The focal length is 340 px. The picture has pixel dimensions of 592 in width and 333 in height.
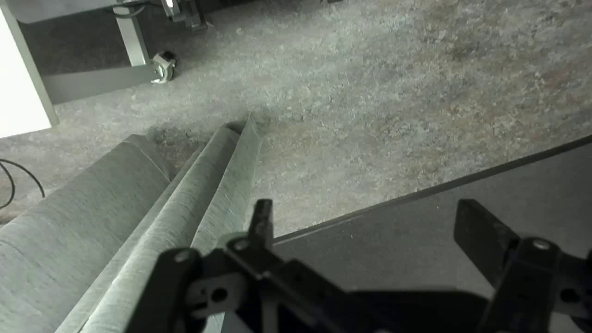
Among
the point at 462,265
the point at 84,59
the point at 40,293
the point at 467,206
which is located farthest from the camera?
the point at 462,265

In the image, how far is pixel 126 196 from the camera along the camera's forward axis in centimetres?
91.6

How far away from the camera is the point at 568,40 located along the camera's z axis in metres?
1.303

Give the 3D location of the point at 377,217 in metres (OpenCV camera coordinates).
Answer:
(0.360, 0.223, 1.517)

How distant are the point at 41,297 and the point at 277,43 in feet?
3.284

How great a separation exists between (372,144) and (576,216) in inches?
41.61

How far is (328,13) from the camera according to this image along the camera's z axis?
1.203 m

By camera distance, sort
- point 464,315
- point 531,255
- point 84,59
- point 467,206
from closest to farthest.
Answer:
1. point 464,315
2. point 531,255
3. point 467,206
4. point 84,59

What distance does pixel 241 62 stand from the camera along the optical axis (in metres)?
1.241

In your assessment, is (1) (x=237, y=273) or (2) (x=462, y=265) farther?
(2) (x=462, y=265)

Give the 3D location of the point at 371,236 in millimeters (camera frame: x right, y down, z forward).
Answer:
(341, 317, 1552)

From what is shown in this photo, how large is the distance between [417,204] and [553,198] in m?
0.631

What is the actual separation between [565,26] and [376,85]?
0.742m

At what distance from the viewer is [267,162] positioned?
4.512 feet

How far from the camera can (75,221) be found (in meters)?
0.732

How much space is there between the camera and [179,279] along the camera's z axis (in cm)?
9.8

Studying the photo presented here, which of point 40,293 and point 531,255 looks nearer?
point 531,255

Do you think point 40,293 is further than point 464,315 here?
Yes

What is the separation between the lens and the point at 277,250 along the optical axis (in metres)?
1.554

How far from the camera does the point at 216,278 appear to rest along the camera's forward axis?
0.111 metres

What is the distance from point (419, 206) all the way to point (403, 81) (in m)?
0.569

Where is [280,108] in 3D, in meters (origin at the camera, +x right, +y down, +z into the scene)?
(-0.060, -0.224, 1.304)

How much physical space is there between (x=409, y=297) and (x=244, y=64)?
1.241 meters
